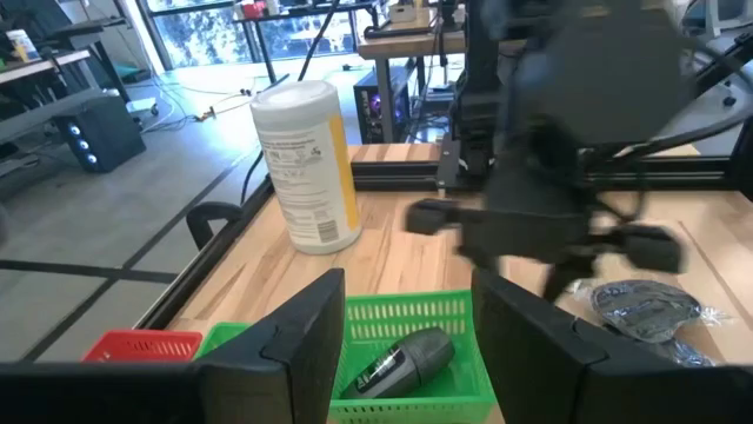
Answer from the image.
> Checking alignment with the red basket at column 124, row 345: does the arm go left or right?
Left.
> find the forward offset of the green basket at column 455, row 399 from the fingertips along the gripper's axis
129 mm.
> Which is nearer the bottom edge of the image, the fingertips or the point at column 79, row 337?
The point at column 79, row 337.
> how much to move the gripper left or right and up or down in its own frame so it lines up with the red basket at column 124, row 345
Left 273 mm and down 203 mm.
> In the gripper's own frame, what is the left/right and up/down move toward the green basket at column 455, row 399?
Right 48 mm and down 176 mm.
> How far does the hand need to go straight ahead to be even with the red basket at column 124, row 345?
222 mm.
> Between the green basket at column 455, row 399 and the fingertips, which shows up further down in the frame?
The green basket at column 455, row 399.
